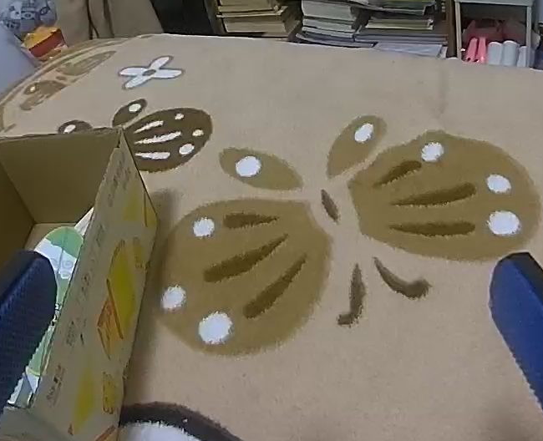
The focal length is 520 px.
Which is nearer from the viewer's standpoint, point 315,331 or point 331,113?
point 315,331

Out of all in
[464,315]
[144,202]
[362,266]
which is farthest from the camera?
[144,202]

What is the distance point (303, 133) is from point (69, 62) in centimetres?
52.6

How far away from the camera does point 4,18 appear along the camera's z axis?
129.7 cm

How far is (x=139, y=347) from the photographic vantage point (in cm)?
38.1

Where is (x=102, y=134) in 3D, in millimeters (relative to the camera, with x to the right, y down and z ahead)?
(-139, -66, 403)

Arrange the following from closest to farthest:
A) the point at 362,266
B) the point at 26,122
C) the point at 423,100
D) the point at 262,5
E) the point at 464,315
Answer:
the point at 464,315
the point at 362,266
the point at 423,100
the point at 26,122
the point at 262,5

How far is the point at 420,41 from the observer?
4.052ft

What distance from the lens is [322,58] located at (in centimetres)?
64.5

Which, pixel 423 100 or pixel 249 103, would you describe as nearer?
pixel 423 100

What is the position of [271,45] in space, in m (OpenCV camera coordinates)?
(0.001, -0.248, 0.705)

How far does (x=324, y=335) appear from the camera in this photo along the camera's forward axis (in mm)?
361

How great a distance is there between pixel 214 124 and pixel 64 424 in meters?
0.380

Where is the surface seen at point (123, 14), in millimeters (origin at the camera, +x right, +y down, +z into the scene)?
(-440, -589, 1379)

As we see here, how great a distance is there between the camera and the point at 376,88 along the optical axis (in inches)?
22.25

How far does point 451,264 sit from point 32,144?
359 mm

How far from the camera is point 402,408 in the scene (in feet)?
1.007

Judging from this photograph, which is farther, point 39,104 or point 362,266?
point 39,104

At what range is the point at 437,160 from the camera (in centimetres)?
45.1

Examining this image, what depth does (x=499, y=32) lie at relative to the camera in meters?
1.180

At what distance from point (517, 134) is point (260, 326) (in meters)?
0.302

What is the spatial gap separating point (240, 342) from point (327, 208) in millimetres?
145

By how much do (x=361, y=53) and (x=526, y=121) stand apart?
25.1 cm
